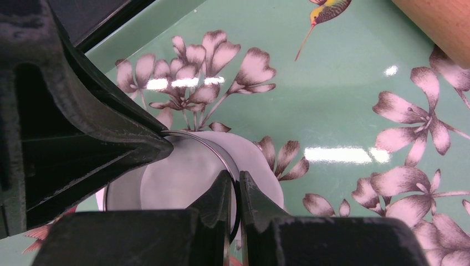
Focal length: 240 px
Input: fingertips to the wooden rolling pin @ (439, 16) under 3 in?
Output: No
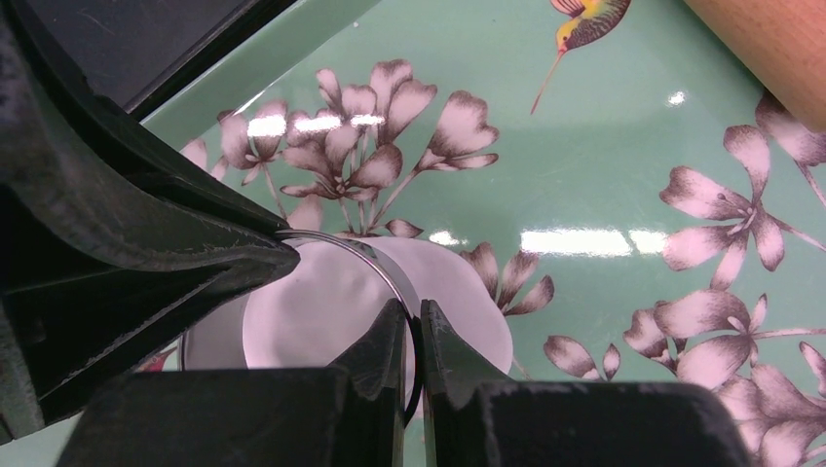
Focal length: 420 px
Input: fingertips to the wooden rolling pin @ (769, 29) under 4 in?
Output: No
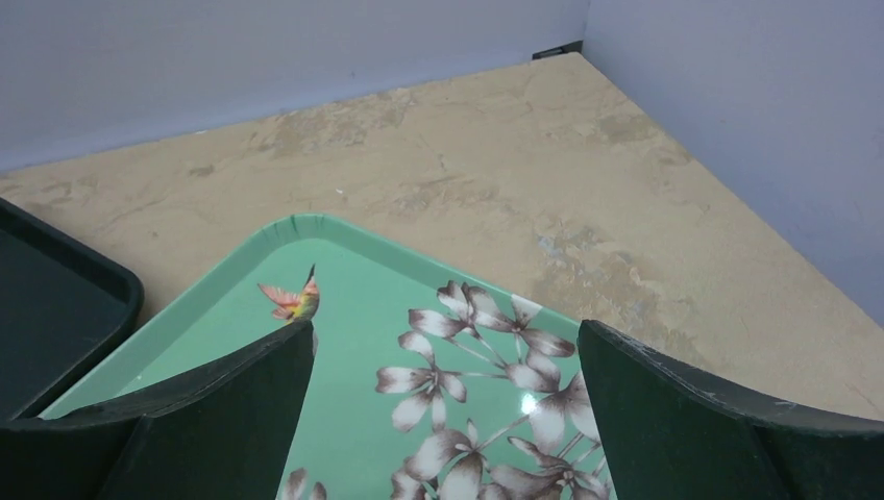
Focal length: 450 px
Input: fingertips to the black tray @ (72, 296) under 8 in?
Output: No
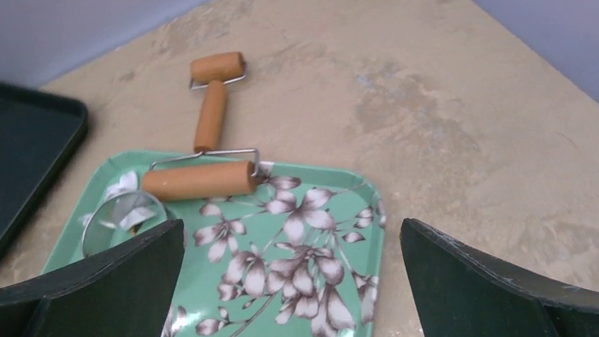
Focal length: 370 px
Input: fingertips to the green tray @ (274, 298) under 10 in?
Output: Yes
